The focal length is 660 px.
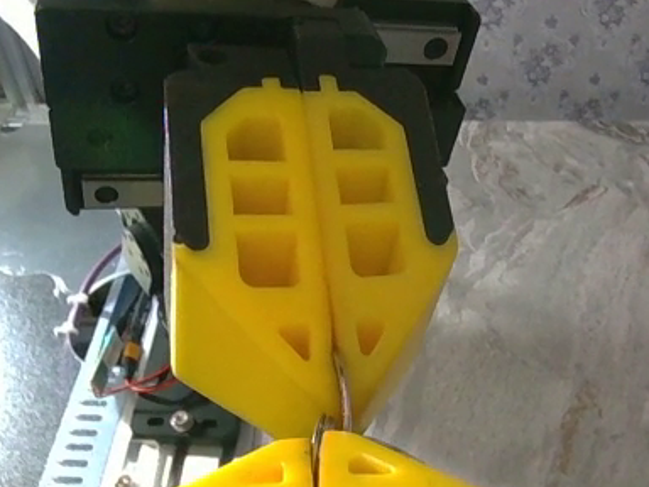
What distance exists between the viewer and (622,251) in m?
0.530

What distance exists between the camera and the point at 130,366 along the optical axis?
456 mm

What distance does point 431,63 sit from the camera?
0.163m

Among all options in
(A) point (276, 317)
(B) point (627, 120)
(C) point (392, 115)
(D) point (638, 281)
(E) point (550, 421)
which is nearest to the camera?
(A) point (276, 317)

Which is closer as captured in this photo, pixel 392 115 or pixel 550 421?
pixel 392 115

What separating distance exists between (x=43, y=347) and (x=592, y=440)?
1.243 ft

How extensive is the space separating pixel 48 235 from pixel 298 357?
512mm

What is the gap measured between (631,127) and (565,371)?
0.310 metres

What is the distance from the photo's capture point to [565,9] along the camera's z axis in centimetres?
63.7

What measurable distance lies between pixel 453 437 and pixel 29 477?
26.6 cm

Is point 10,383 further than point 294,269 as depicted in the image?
Yes

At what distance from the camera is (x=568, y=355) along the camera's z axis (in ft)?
1.511

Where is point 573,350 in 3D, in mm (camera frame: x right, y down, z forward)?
(173, 74, 464)

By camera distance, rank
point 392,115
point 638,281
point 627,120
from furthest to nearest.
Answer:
point 627,120, point 638,281, point 392,115

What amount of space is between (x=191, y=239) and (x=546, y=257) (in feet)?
1.520

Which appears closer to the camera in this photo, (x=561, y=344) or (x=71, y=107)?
(x=71, y=107)

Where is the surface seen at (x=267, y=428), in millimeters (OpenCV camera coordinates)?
(-10, 32, 115)

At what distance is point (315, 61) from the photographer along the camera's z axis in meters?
0.130

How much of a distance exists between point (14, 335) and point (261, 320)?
443mm

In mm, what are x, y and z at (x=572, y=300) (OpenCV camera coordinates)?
(184, 42, 496)

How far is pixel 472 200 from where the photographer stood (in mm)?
578

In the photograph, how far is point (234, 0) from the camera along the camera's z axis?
13.9cm

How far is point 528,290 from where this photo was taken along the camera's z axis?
1.653 feet
